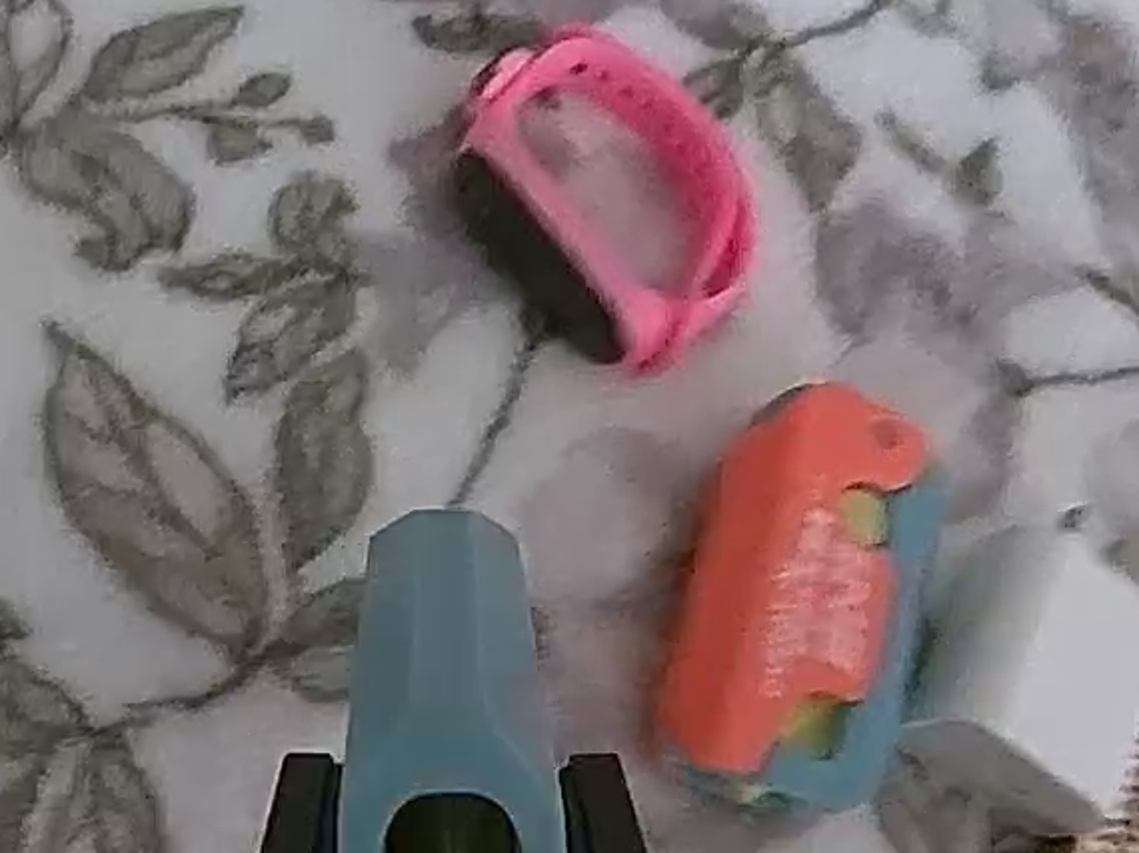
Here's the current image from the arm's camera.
(1) How wide is the pink watch from the gripper's point of view (cm)?
Solution: Around 6.2 cm across.
(2) Could you estimate how far the pink watch is from the camera (cm)?
Solution: Depth: 20.4 cm.
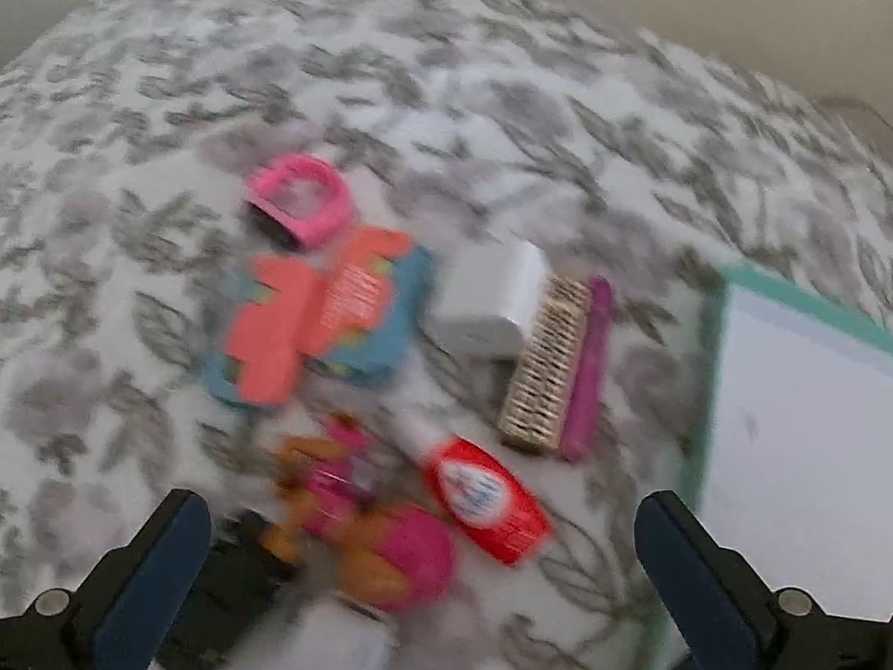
(3) How wide is the white charger at x=483, y=306 from the gripper's point of view (cm)?
Solution: Around 4.2 cm across.
(4) Could you estimate how far the white charger at x=483, y=306 is from the camera (cm)?
Solution: Depth: 19.5 cm.
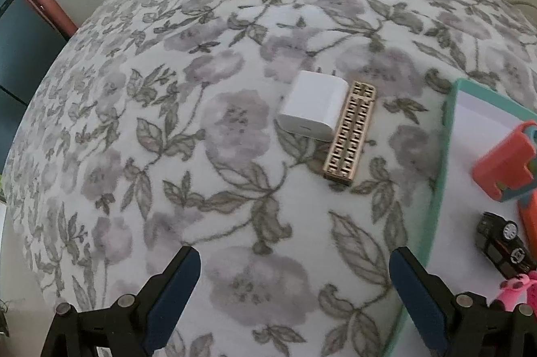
(5) How wide is the white charger block at x=310, y=110 from the gripper's point of view (cm)?
Solution: Around 4.0 cm across.
(6) Could you estimate how far the floral cloth is from the camera (cm)?
Solution: Depth: 20.9 cm.
